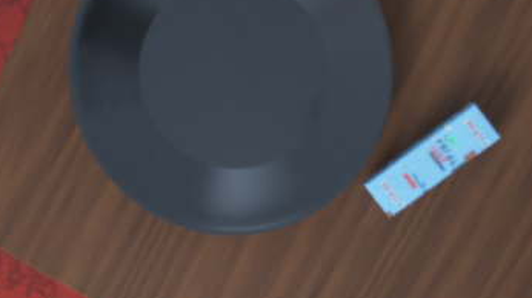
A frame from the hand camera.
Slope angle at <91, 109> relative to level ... 26°
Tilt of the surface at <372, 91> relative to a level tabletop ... 25°
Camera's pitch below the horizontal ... 77°
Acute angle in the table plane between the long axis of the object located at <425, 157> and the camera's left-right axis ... 38°
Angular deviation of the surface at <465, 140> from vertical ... 90°
